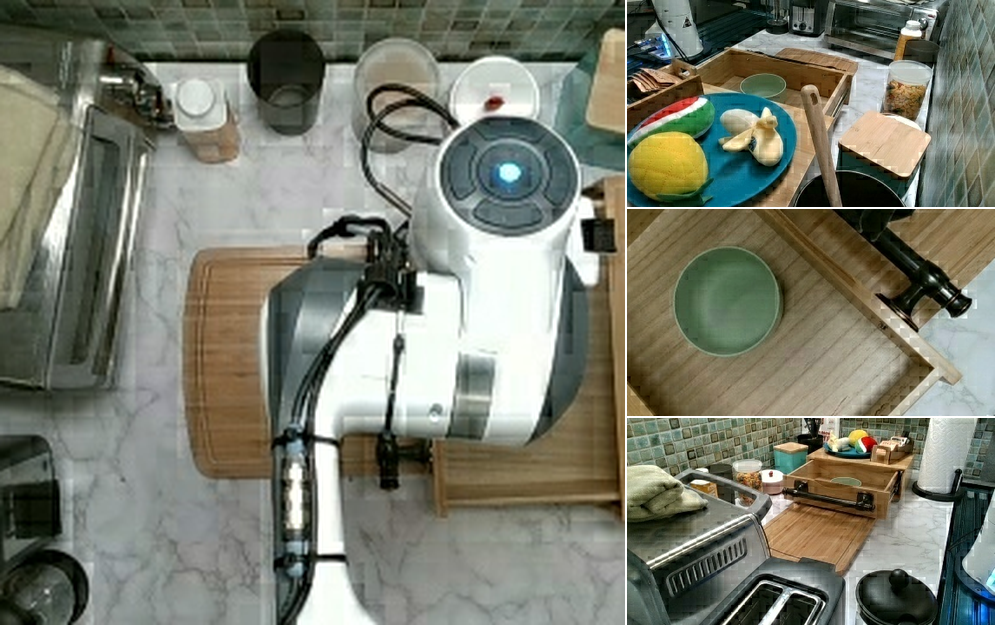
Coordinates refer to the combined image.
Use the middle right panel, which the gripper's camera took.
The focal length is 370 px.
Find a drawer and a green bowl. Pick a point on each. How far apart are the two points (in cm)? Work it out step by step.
Drawer: pixel (823, 395), depth ≈ 39.8 cm
Green bowl: pixel (727, 299), depth ≈ 41.7 cm
Difference in the image plane ≈ 14.7 cm
Depth difference = 41.7 - 39.8 = 1.9 cm
Total distance = sqrt(difference in the image plane^2 + depth difference^2) = sqrt(14.7^2 + 1.9^2) = 14.8 cm
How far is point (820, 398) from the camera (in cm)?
39.8
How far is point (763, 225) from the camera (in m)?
0.430
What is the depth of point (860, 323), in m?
0.401
